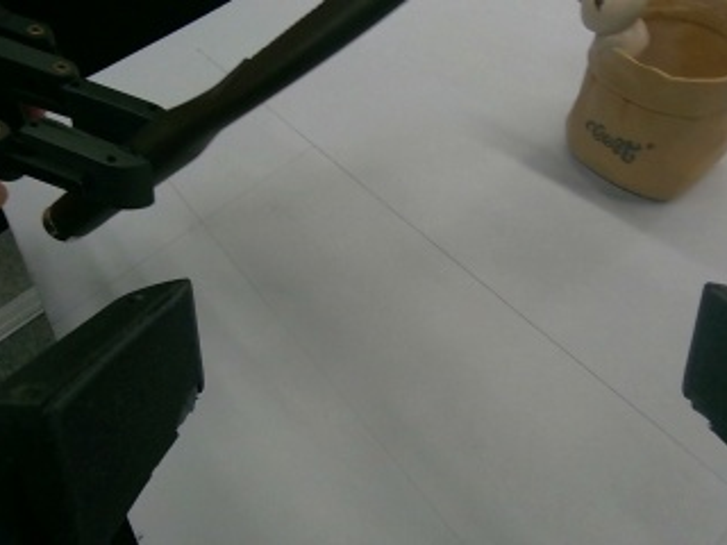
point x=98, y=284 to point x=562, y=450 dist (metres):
0.283
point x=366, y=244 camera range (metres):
0.288
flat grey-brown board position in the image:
not in frame
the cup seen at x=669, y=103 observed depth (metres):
0.210
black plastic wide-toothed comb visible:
no
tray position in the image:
not visible
